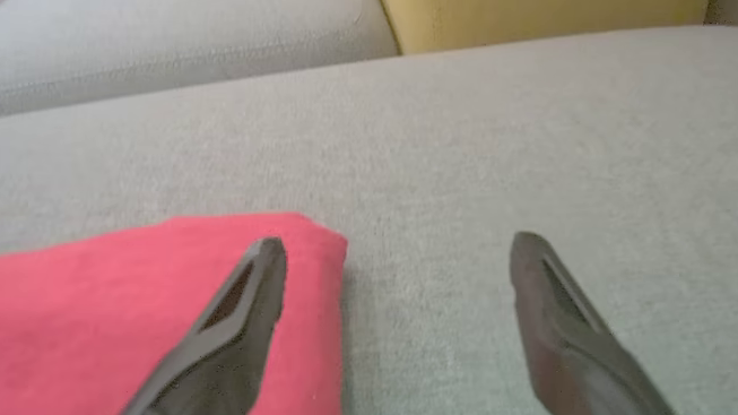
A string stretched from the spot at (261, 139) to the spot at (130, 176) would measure 7.1 cm.
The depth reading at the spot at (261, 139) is 31.5 cm.
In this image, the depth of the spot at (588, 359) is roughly 7.9 cm.
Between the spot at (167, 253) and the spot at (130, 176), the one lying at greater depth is the spot at (130, 176).
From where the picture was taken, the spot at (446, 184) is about 26.0 cm away.
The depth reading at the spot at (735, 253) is 20.8 cm.
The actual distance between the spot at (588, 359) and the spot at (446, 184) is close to 18.4 cm.
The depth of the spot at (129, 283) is 18.3 cm.
